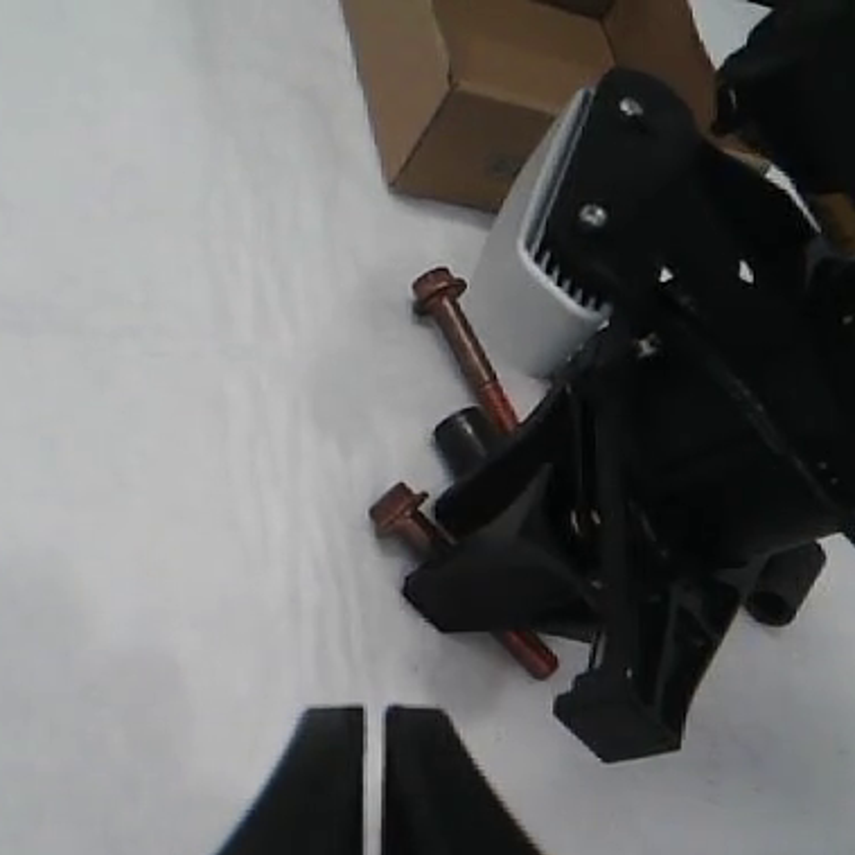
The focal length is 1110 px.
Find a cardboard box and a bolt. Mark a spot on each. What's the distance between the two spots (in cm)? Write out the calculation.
Cardboard box: pixel (450, 140), depth ≈ 41.4 cm
Bolt: pixel (441, 287), depth ≈ 40.2 cm
Difference in the image plane ≈ 5.6 cm
Depth difference = 41.4 − 40.2 = 1.2 cm
Total distance = √(difference in the image plane² + depth difference²) = √(5.6² + 1.2²) = 5.7 cm
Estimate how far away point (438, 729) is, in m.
0.110
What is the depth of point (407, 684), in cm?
33.6
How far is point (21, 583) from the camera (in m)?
0.302
